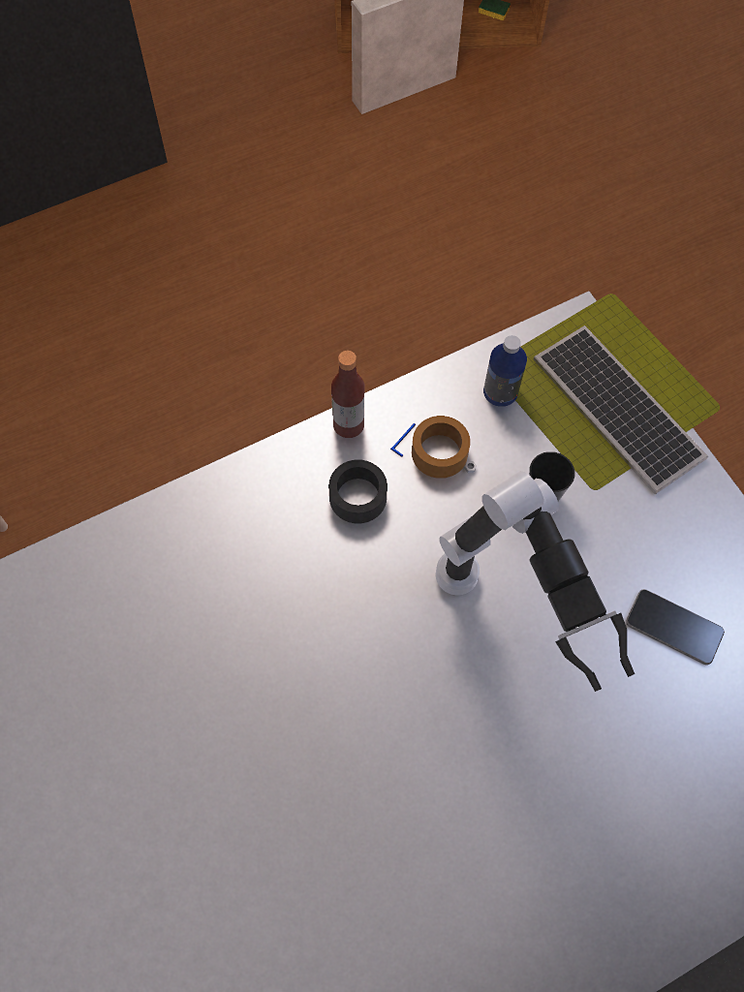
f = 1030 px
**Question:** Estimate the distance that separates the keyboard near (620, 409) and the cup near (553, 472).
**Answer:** The distance is about 21 centimetres.

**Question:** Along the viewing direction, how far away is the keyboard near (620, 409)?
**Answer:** The keyboard near (620, 409) sits about 196 centimetres away.

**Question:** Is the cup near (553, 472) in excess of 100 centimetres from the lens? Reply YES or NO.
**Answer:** YES.

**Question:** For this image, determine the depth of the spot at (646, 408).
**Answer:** Its depth is about 196 centimetres.

